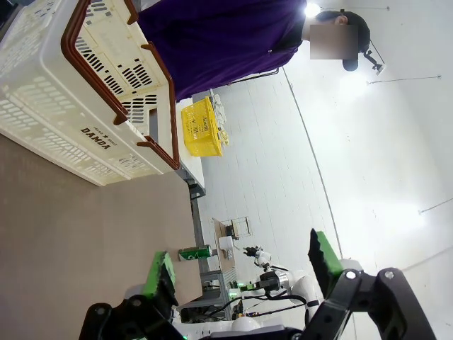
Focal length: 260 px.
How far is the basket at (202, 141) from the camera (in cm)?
166.1
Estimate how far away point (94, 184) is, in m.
0.54
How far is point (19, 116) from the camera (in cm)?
26.7
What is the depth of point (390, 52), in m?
4.20
